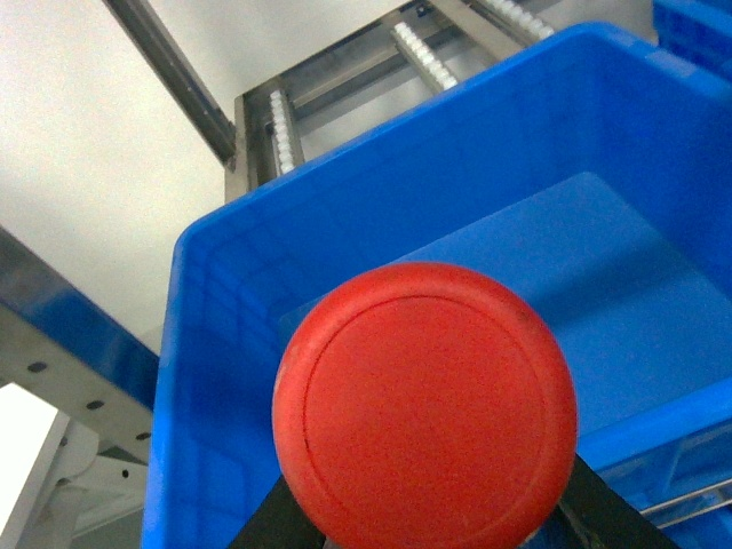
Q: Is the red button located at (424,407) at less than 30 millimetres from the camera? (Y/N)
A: N
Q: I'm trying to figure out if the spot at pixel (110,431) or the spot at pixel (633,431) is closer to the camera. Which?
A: spot at pixel (633,431)
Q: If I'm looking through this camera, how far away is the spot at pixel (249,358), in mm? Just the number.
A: 433
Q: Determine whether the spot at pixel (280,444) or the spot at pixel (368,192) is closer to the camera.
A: spot at pixel (280,444)
